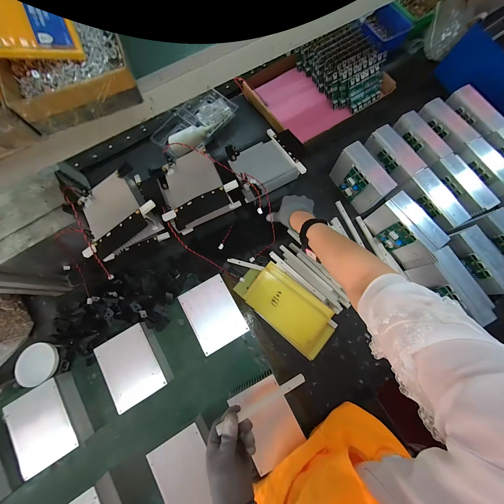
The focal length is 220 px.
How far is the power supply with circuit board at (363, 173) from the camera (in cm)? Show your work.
Edges: (341, 151), (382, 199)
Real size ≈ 17.4 cm
Size in pixels = √((382 - 341)² + (199 - 151)²) = 63 px
Distance from the camera = focal length · real size / size in pixels = 220 · 17.4 / 63 = 60.8 cm
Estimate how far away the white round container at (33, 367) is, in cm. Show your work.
Edges: (15, 364), (58, 364)
Real size ≈ 11.2 cm
Size in pixels = 58 - 15 = 43 px
Distance from the camera = focal length · real size / size in pixels = 220 · 11.2 / 43 = 57.3 cm
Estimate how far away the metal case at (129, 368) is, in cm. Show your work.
Edges: (116, 334), (147, 398)
Real size ≈ 17.6 cm
Size in pixels = √((147 - 116)² + (398 - 334)²) = 71 px
Distance from the camera = focal length · real size / size in pixels = 220 · 17.6 / 71 = 54.5 cm
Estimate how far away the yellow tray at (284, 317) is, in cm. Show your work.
Edges: (247, 272), (326, 342)
Real size ≈ 28.1 cm
Size in pixels = √((326 - 247)² + (342 - 272)²) = 106 px
Distance from the camera = focal length · real size / size in pixels = 220 · 28.1 / 106 = 58.3 cm
